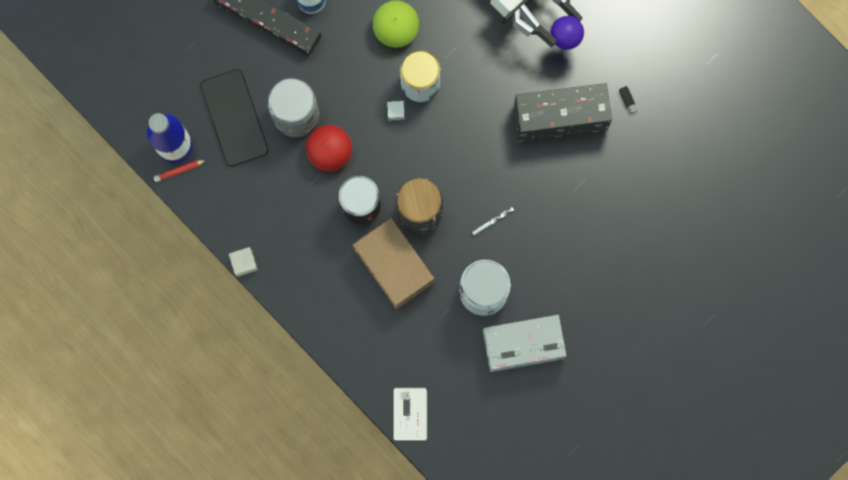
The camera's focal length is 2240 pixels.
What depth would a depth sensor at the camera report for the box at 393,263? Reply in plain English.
Around 3.70m.
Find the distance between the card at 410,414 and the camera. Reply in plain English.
Roughly 3.74m from the viewpoint.
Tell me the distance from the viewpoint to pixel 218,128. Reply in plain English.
Roughly 3.79m.
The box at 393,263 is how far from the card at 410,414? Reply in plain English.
The distance is about 0.26m.
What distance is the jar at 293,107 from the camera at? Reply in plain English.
Depth: 3.66m.
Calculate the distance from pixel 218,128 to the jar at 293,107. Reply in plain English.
About 0.19m, straight-line.
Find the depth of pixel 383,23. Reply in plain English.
The depth is 3.75m.
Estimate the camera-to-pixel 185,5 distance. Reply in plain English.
Estimated at 3.82m.
